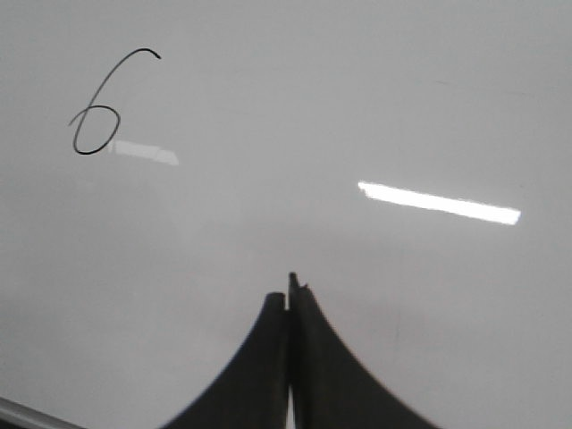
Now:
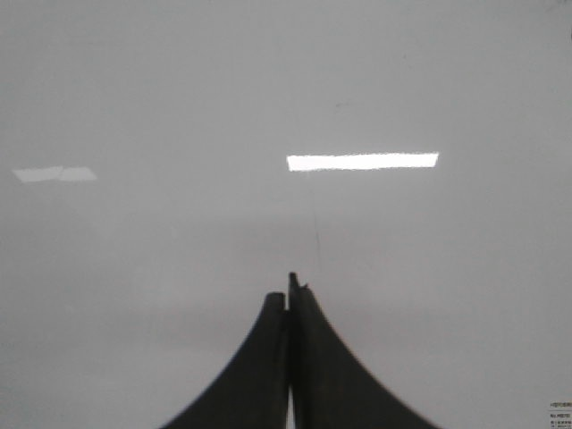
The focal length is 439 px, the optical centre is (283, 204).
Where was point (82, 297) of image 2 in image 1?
[179, 327]
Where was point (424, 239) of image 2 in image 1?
[505, 365]
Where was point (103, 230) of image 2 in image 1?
[210, 274]
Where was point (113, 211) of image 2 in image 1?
[221, 260]
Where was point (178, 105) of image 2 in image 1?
[298, 181]
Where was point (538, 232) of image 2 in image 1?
out of view
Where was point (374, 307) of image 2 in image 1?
[442, 415]
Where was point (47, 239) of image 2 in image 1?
[162, 269]
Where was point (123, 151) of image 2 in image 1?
[242, 210]
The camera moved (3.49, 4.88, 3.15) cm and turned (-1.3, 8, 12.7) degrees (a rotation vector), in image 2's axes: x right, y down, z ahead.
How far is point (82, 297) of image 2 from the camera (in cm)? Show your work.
Same point in image 1: (179, 327)
Lens distortion: small
With the camera's turn undone = (179, 327) rotated by (1.3, -8, -12.7) degrees = (143, 348)
Disparity in x = 143 − 82 = 61 px
Pixels from centre = 143 − 283 = -140 px
Depth = (focal length × move right − pixels from centre × move ahead) ÷ disparity = (439 × 3.49 − (-140) × 3.15) ÷ 61 = (1532.11 − (-441)) ÷ 61 = 1973.11 ÷ 61 = 32.3 cm
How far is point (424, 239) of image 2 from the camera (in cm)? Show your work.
Same point in image 1: (505, 365)
Lens distortion: small
With the camera's turn undone = (505, 365) rotated by (1.3, -8, -12.7) degrees = (458, 302)
Disparity in y = 302 − 239 = 63 px
Pixels from centre = 302 − 204 = 98 px
Depth = (focal length × move down − pixels from centre × move ahead) ÷ disparity = (439 × 4.88 − 98 × 3.15) ÷ 63 = (2142.32 − 308.7) ÷ 63 = 1833.62 ÷ 63 = 29.1 cm
